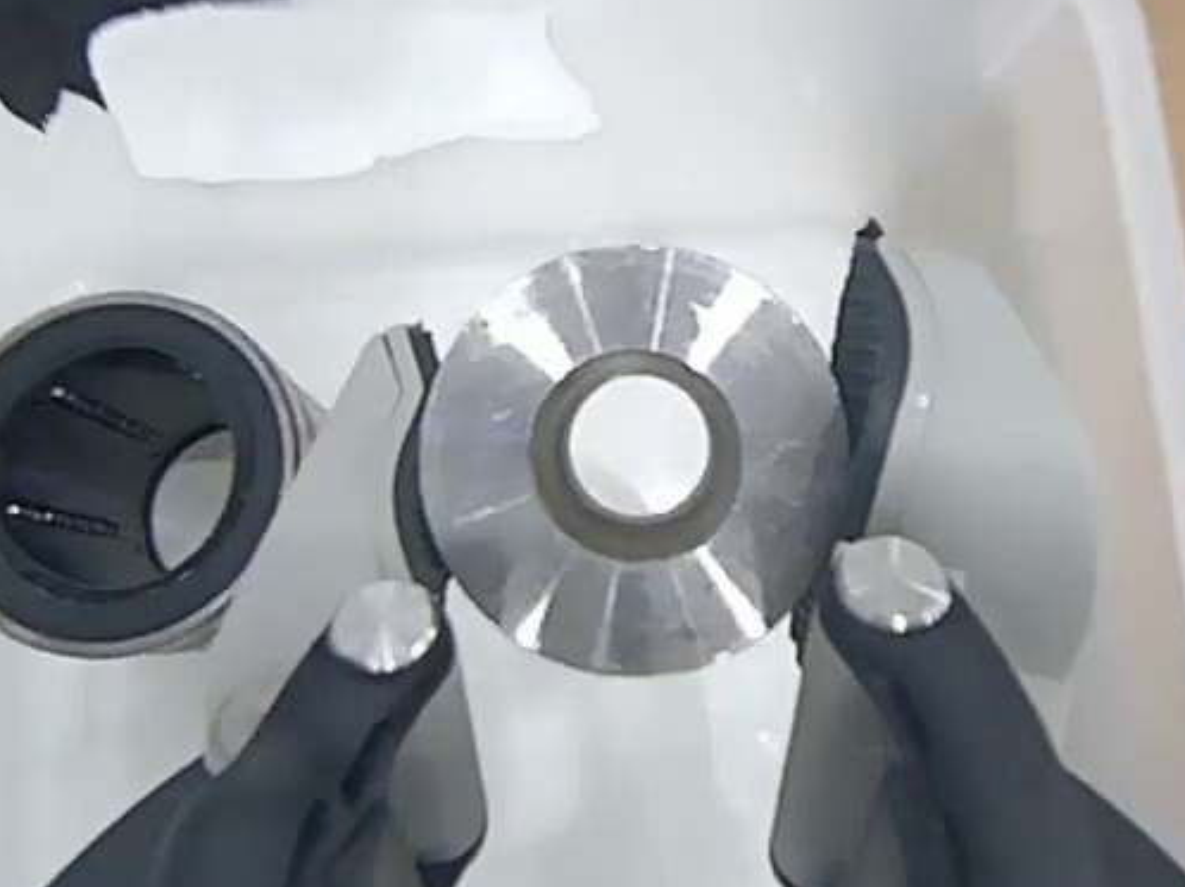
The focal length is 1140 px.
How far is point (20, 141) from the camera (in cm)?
17.5
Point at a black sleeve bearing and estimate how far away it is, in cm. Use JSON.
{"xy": [113, 488], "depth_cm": 19.8}
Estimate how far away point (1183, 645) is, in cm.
13.9
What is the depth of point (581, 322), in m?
0.111
